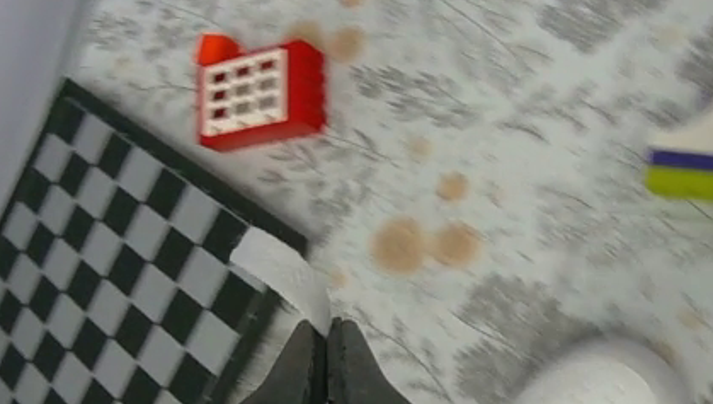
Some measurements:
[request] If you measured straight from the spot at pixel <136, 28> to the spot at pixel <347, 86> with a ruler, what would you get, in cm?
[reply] 23.7 cm
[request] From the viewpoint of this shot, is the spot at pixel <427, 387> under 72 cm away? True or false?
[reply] true
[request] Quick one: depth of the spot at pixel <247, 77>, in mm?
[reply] 554 mm
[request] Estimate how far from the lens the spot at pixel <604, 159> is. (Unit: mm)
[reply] 453 mm
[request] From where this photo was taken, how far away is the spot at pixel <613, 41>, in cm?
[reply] 46.5 cm
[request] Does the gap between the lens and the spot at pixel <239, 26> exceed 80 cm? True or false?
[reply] false
